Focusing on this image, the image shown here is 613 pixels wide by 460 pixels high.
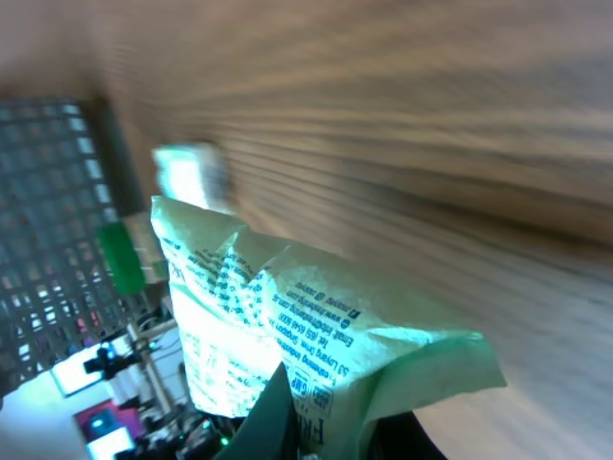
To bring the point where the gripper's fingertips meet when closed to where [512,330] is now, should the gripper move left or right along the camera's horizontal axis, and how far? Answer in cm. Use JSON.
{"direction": "right", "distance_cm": 5.7}

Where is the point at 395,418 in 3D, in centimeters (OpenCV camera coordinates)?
(1.4, 3.0, 6.5)

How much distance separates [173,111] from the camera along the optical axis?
1.142 feet

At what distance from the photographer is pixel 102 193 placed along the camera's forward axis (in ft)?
1.971

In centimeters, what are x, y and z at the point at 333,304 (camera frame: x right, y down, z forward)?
(0.5, 1.4, 7.6)

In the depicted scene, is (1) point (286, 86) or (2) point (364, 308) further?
(1) point (286, 86)

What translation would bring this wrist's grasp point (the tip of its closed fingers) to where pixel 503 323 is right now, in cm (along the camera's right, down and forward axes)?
(5.5, -0.5, 3.1)

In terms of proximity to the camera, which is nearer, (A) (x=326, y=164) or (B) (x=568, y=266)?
(B) (x=568, y=266)

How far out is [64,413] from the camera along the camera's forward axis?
305.4 cm

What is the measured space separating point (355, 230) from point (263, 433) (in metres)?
0.124

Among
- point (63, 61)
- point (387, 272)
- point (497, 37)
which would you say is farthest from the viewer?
point (63, 61)

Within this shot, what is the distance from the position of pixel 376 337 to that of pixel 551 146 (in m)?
0.066

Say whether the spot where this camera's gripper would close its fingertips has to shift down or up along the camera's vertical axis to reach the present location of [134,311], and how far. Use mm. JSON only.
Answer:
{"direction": "down", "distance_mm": 94}

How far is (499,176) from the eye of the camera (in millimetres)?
110

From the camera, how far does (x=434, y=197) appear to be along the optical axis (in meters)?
0.133

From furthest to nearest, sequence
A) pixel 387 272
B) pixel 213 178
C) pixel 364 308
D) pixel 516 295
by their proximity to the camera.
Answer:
pixel 213 178 → pixel 387 272 → pixel 516 295 → pixel 364 308

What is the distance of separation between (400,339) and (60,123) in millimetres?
603

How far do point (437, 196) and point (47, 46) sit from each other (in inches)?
34.75

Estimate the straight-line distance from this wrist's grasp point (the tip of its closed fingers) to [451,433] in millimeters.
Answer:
106

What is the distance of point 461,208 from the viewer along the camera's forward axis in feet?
0.410

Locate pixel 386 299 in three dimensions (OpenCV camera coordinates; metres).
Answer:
(0.015, 0.013, 0.076)

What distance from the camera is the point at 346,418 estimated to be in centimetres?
6.8

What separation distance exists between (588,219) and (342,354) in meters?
0.069

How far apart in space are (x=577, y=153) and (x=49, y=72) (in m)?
0.922

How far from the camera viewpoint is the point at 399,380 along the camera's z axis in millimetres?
67

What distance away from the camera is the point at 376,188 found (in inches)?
6.18

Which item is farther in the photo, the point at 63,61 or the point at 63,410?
the point at 63,410
